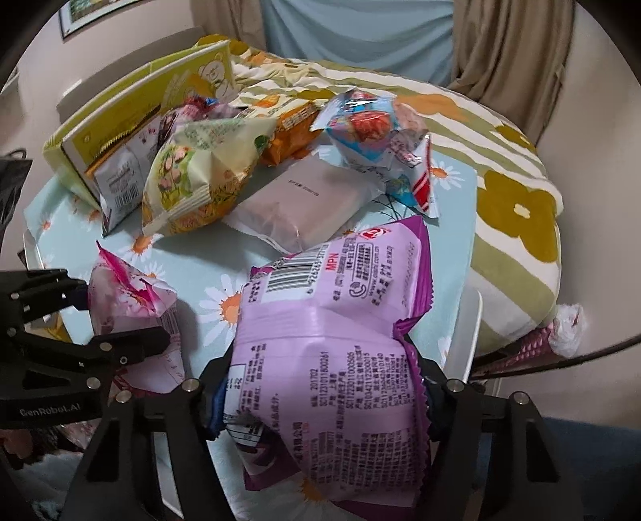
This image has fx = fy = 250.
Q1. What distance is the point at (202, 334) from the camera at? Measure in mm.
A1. 154 mm

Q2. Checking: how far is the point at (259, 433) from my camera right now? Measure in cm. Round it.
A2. 7 cm

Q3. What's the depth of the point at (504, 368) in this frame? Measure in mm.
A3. 615 mm

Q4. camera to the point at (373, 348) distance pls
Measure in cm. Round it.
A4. 8 cm

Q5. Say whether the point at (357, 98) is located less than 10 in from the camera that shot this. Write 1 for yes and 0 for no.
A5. 1

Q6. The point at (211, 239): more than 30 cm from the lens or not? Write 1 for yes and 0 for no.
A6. 0

